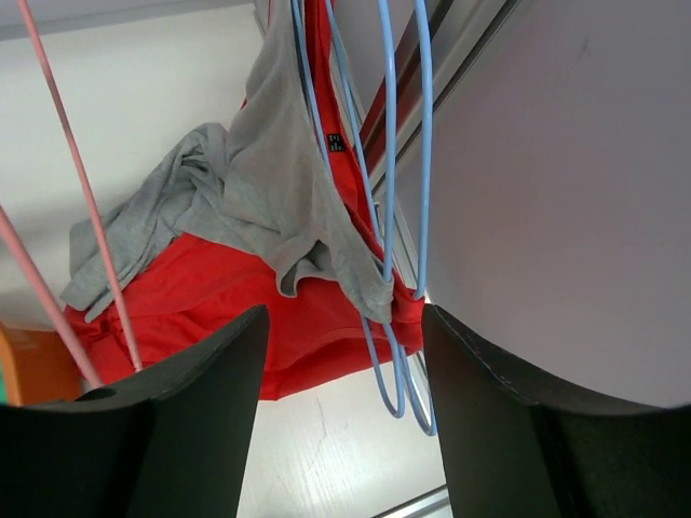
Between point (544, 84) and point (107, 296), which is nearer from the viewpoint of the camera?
point (544, 84)

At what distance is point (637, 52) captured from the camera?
0.768ft

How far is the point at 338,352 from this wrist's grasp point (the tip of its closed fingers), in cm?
20.0

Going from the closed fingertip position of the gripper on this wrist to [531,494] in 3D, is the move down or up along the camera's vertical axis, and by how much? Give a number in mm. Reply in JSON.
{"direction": "down", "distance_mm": 19}

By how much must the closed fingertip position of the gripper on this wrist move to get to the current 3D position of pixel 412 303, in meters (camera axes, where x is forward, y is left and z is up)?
(0.052, -0.033, -0.001)

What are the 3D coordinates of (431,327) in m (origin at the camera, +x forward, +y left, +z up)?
(0.132, -0.026, -0.020)

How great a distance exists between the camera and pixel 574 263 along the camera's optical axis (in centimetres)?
32.5

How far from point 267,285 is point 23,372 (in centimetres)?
24.2

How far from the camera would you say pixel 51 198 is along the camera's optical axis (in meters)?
0.503

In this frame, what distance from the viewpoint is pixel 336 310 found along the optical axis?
12.91 inches

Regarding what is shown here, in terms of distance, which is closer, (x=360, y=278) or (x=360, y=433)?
(x=360, y=278)

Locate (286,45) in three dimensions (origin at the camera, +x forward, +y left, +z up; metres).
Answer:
(0.275, 0.039, 0.144)

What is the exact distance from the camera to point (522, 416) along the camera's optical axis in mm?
63

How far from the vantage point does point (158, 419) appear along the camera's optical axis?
2.54 inches

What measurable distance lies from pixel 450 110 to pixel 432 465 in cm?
42.5

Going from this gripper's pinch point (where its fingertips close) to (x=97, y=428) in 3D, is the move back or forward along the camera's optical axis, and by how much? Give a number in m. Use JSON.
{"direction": "back", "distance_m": 0.100}

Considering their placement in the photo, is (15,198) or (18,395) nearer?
(18,395)

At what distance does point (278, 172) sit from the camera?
0.393 m

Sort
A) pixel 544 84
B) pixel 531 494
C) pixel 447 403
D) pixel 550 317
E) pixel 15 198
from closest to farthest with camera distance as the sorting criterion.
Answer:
pixel 531 494
pixel 447 403
pixel 544 84
pixel 550 317
pixel 15 198

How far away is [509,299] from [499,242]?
0.194 feet

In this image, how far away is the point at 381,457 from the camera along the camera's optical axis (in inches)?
20.62

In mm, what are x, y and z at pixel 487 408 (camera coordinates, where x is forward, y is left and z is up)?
(79, -27, -27)

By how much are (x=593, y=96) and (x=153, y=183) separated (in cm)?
44.5

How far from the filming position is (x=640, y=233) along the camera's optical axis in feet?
0.873

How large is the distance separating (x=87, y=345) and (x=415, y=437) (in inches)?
15.81

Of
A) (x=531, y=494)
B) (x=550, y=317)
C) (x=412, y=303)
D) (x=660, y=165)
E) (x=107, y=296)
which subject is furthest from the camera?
(x=107, y=296)

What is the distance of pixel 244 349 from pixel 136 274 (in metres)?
0.410
